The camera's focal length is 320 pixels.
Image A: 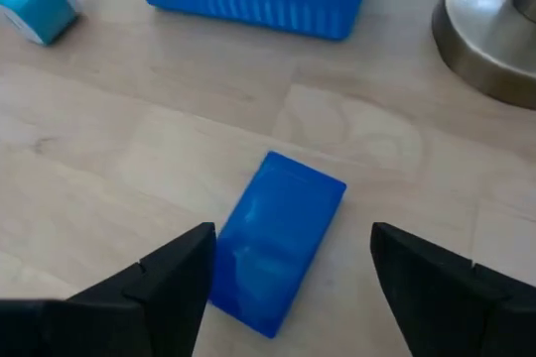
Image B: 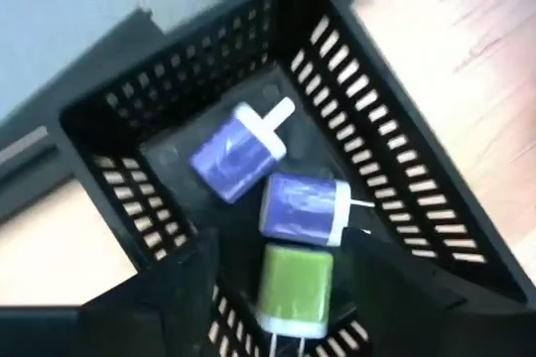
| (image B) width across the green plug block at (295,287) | 27 mm |
